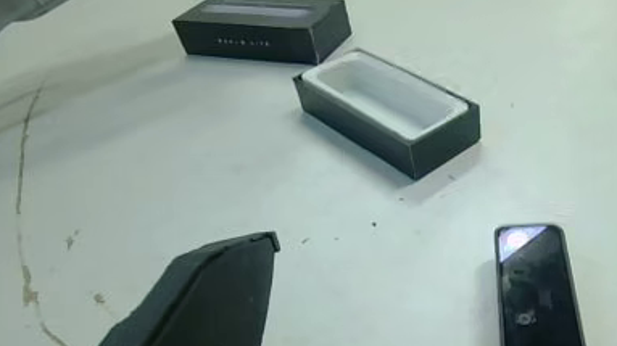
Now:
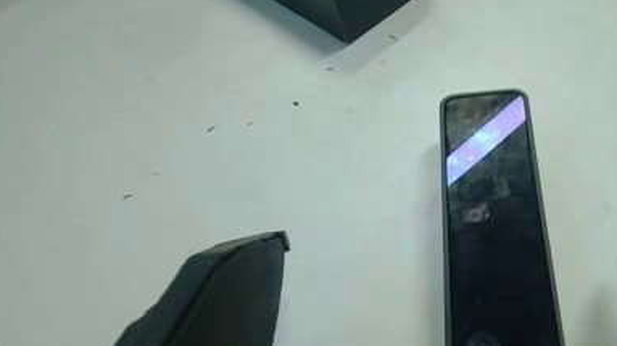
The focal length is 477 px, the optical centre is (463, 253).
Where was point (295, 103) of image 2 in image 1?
[373, 224]
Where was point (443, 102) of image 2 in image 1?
[496, 230]
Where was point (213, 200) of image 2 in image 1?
[303, 297]
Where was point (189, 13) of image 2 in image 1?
[287, 149]
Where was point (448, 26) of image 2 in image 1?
[496, 172]
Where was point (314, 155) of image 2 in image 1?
[388, 265]
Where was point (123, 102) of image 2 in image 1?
[230, 214]
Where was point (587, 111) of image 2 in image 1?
[610, 244]
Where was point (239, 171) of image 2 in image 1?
[325, 275]
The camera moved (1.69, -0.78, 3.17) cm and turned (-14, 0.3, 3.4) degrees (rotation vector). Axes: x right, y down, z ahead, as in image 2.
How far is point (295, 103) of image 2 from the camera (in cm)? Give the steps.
Match in image 1: (373, 224)
Lens distortion: small
Corrected for the turn = (373, 224) rotated by (14, -0.3, -3.4) degrees = (361, 109)
Disparity in x = 361 - 295 = 66 px
Pixels from centre = 361 - 463 = -102 px
Depth = (focal length * move right - pixels from centre * move ahead) / disparity = (477 * 1.69 - (-102) * 3.17) / 66 = (806.13 - (-323.34)) / 66 = 1129.47 / 66 = 17.1 cm
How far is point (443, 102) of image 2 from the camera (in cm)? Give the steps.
Match in image 1: (496, 230)
Lens distortion: small
Corrected for the turn = (496, 230) rotated by (14, -0.3, -3.4) degrees = (490, 107)
Disparity in x = 490 - 443 = 47 px
Pixels from centre = 490 - 463 = 27 px
Depth = (focal length * move right - pixels from centre * move ahead) / disparity = (477 * 1.69 - 27 * 3.17) / 47 = (806.13 - 85.59) / 47 = 720.54 / 47 = 15.3 cm
